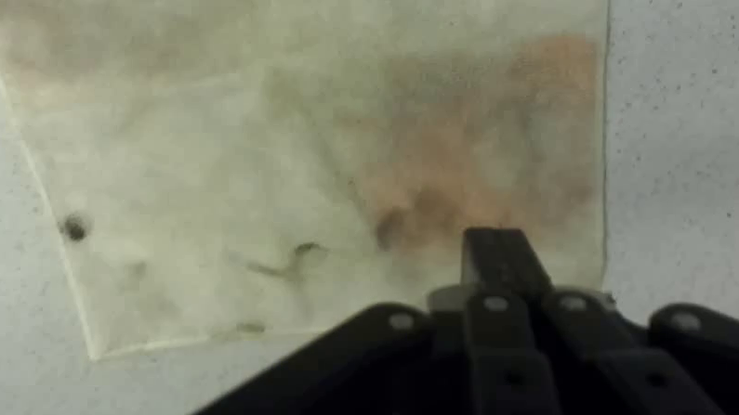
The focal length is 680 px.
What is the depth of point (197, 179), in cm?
35.1
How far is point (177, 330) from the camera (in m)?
0.40
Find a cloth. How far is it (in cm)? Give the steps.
Position in the image: (294, 25)
Opposite edges: (10, 103), (600, 103)
Apparent span = 600 − 10 = 590 px
Real span ≈ 29.0 cm
Depth = focal length × real span ÷ apparent span = 680 × 29.0 ÷ 590 = 33.4 cm
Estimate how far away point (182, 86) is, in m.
0.33
